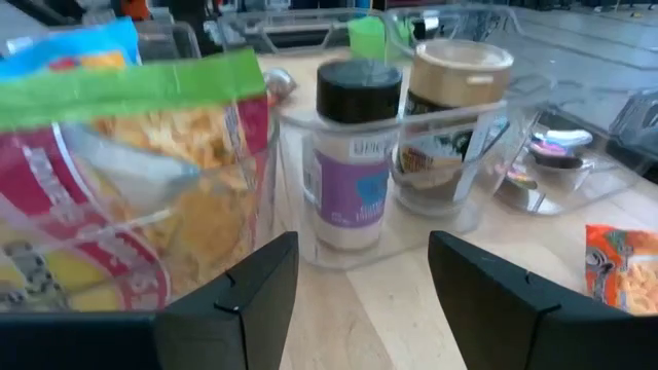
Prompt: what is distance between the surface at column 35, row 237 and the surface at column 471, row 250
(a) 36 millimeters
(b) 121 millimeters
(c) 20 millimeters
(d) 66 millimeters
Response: b

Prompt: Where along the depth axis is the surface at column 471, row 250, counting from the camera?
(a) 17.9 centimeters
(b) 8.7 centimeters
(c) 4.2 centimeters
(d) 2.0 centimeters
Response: b

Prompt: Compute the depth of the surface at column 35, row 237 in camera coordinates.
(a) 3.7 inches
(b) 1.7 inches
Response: a

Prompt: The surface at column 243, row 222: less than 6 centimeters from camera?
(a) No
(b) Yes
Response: a

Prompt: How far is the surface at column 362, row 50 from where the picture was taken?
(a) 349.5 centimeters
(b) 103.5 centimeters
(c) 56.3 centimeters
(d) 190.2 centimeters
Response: c

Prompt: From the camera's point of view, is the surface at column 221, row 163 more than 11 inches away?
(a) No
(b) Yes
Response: a

